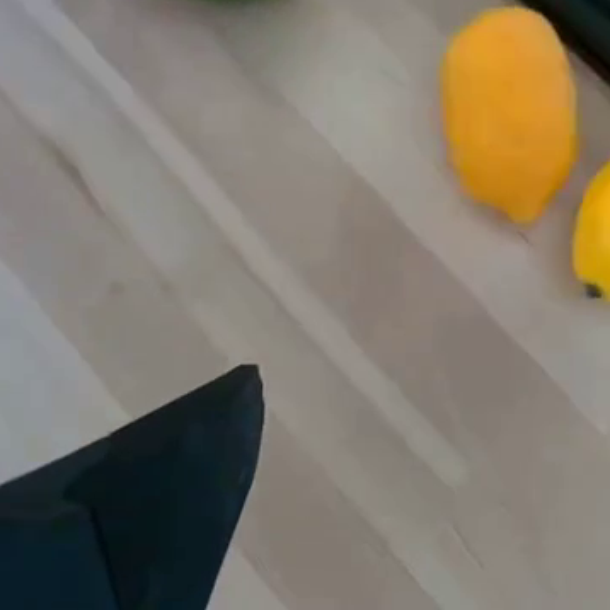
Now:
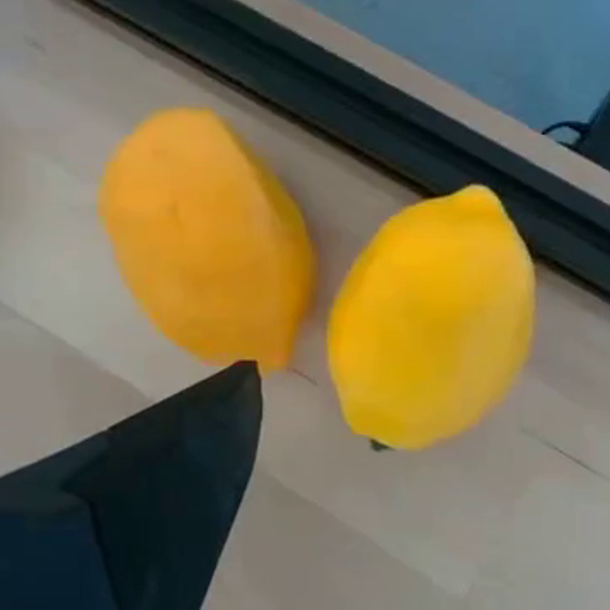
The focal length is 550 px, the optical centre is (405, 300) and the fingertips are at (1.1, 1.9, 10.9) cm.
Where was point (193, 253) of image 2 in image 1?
[512, 111]
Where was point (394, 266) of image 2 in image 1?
out of view
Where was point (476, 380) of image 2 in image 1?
out of view
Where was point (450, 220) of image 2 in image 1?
out of view
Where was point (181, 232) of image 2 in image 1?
[508, 94]
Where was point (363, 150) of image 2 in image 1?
out of view
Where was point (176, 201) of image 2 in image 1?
[510, 73]
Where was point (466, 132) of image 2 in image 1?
out of view
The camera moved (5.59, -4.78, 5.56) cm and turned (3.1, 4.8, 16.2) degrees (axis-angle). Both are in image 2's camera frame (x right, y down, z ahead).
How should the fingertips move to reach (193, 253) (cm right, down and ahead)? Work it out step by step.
Same point in image 1: (512, 111)
Lens distortion: small
Corrected for the turn = (512, 111) rotated by (-3.1, -4.8, -16.2) degrees = (413, 130)
Parallax in x = 413 - 193 = 220 px
Pixels from centre = 413 - 405 = 8 px
Depth = (focal length × move right - pixels from centre × move ahead) / parallax = (550 × 5.59 - 8 × 5.56) / 220 = (3074.5 - 44.48) / 220 = 3030.02 / 220 = 13.8 cm
Right of the camera = (x - centre x) × depth / focal length = (193 - 405) × 13.8 / 550 = -5.3 cm
Down from the camera = (y - centre y) × depth / focal length = (253 - 300) × 13.8 / 550 = -1.2 cm
From the fingertips = (right, down, depth) - fingertips = (-5.3, -1.2, 13.8) - (1.1, 1.9, 10.9) = (-6.4, -3.1, 2.9) cm
Between the fingers? no
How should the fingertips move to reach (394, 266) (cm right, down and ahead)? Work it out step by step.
Same point in image 1: out of view, so can't triangulate
Depth by eye ≈ 13.4 cm
Right of the camera = (x - centre x) × depth / focal length = (394 - 405) × 13.4 / 550 = -0.3 cm
Down from the camera = (y - centre y) × depth / focal length = (266 - 300) × 13.4 / 550 = -0.8 cm
From the fingertips = (right, down, depth) - fingertips = (-0.3, -0.8, 13.4) - (1.1, 1.9, 10.9) = (-1.4, -2.7, 2.5) cm
Between the fingers? no
